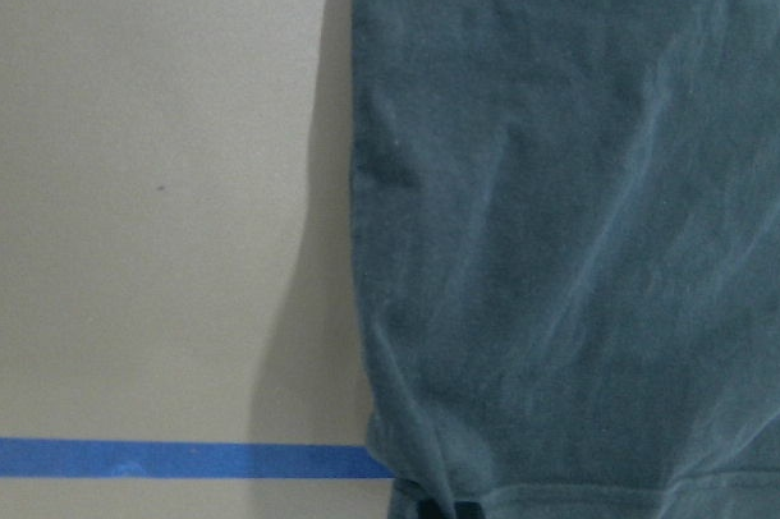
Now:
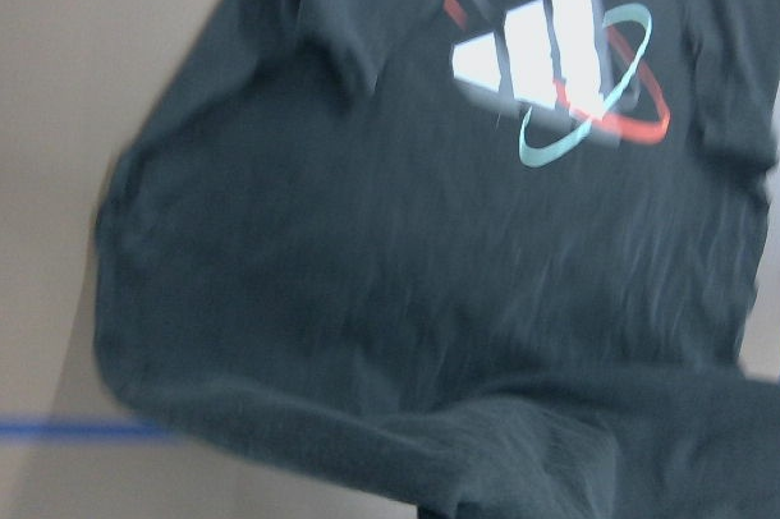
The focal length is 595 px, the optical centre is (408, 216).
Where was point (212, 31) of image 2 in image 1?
out of view
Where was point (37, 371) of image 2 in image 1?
[229, 377]
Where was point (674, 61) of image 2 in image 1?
out of view
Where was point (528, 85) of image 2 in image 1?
out of view
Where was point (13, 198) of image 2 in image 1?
[189, 77]
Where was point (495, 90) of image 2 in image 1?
out of view
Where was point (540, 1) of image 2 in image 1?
out of view
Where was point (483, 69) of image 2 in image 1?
out of view
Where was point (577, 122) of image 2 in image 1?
out of view
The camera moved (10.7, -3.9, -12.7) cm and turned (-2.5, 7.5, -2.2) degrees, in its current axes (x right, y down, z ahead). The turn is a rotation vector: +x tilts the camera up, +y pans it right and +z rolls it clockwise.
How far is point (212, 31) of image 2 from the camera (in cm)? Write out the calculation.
In image 1: out of view, so can't triangulate
Estimated depth ≈ 31.8 cm
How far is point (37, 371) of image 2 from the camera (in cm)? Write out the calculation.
In image 1: (229, 377)
Lens distortion: small
Without the rotation = (229, 377) rotated by (2.5, -7.5, 2.2) degrees = (137, 348)
Disparity in x = 137 − 37 = 100 px
Pixels from centre = 137 − 408 = -271 px
Depth = (focal length × move right − pixels from centre × move ahead) ÷ disparity = (595 × 10.7 − (-271) × (-12.7)) ÷ 100 = (6366.5 − 3441.7) ÷ 100 = 2924.8 ÷ 100 = 29.2 cm
